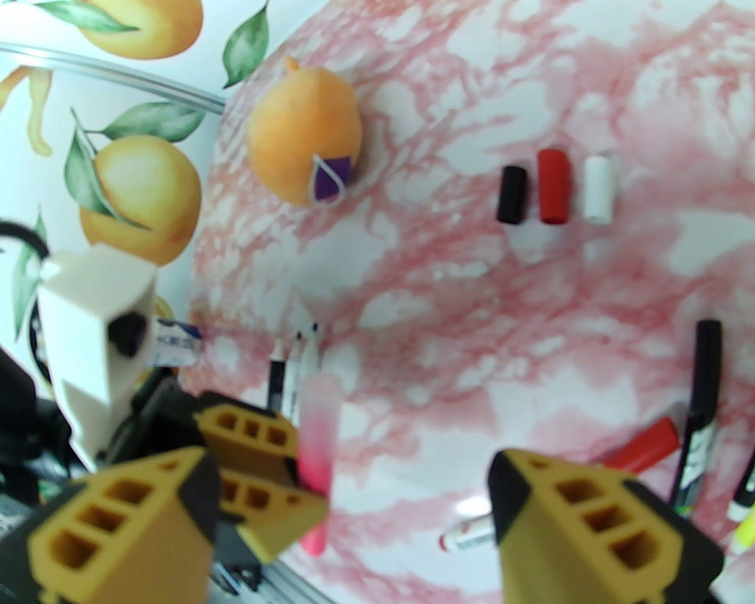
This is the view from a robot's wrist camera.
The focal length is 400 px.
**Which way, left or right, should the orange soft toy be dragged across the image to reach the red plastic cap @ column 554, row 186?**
Right

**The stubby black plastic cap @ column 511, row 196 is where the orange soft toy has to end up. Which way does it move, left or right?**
Right

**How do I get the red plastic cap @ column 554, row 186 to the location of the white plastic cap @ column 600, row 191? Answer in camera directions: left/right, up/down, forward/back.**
15 mm to the right, 5 mm down, 20 mm back

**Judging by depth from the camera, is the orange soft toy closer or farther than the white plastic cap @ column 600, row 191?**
Farther

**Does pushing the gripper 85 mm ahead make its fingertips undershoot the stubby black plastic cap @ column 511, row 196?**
Yes

